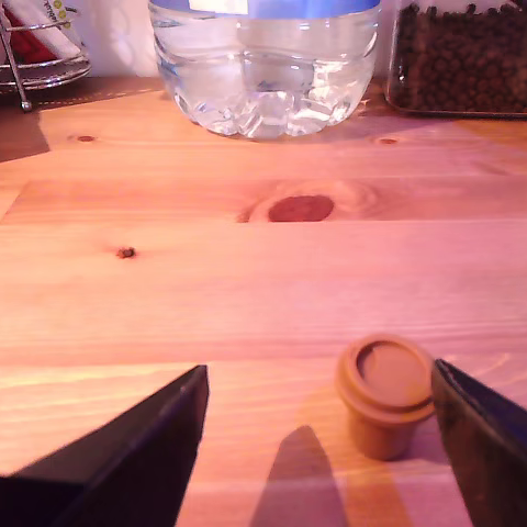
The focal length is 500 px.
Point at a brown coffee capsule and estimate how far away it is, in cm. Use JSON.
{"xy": [383, 373], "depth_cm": 13.8}
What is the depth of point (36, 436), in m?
0.158
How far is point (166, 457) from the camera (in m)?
0.104
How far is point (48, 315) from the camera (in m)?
0.203
